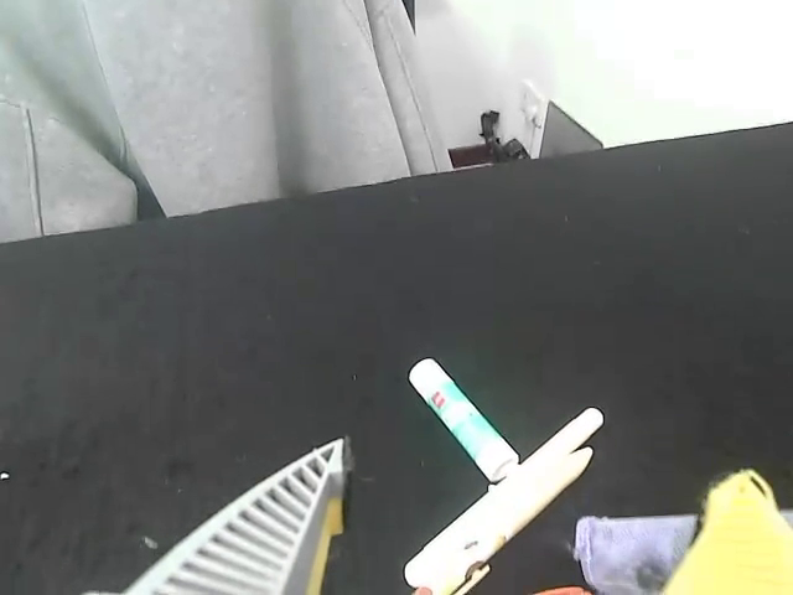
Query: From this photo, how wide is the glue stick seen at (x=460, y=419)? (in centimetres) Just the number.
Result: 2.0
